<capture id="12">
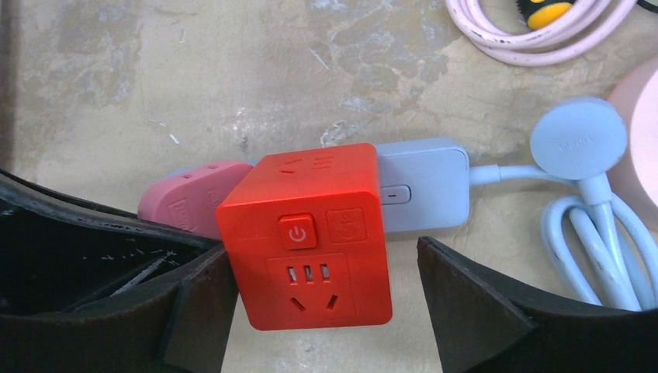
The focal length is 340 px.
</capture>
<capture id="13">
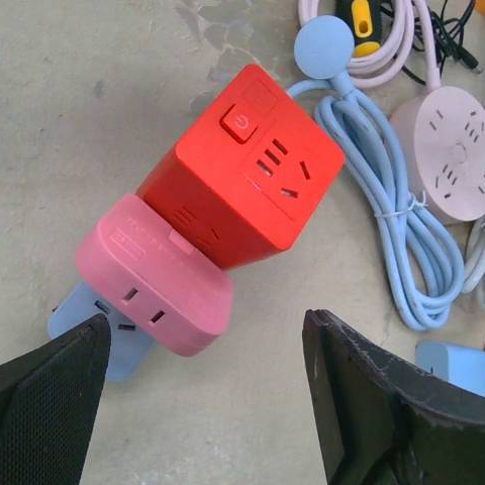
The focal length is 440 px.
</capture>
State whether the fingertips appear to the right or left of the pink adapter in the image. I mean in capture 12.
left
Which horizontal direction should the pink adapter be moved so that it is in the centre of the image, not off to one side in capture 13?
right
